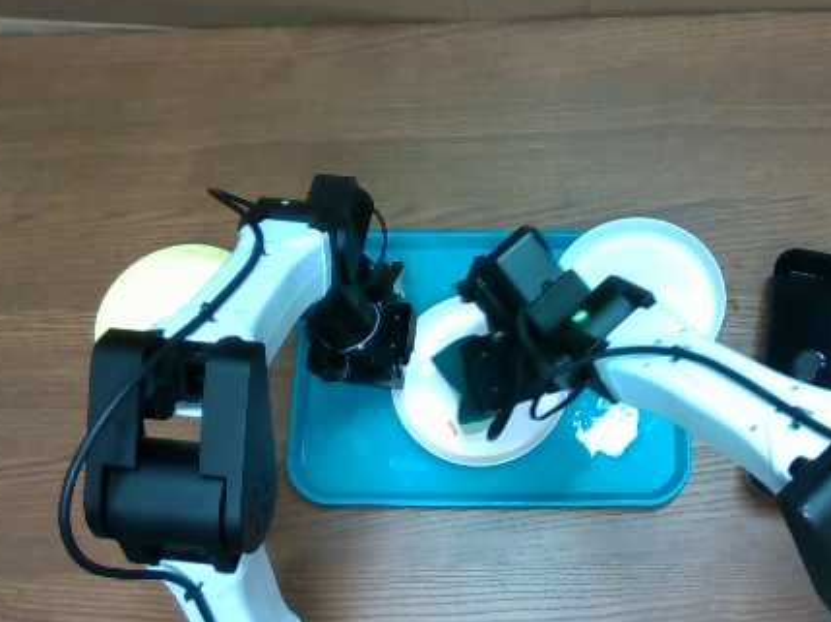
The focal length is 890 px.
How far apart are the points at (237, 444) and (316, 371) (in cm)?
34.4
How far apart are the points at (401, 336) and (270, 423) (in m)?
0.302
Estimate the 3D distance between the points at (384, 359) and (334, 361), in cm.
5.1
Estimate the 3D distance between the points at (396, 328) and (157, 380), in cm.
32.1
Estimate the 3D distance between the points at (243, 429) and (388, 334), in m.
0.344
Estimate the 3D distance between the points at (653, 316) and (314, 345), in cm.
37.2
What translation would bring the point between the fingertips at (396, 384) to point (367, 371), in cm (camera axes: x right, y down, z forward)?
-1.8, -1.8, -7.9
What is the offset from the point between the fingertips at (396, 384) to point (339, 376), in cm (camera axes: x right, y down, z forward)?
-4.4, -1.3, -8.0
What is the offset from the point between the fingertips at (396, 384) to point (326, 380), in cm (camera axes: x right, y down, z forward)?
-5.8, -0.9, -7.2
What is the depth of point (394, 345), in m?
0.814
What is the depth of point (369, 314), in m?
0.794
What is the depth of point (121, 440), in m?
0.490
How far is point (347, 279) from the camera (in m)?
0.720
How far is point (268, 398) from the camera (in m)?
0.514
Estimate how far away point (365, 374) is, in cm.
83.1
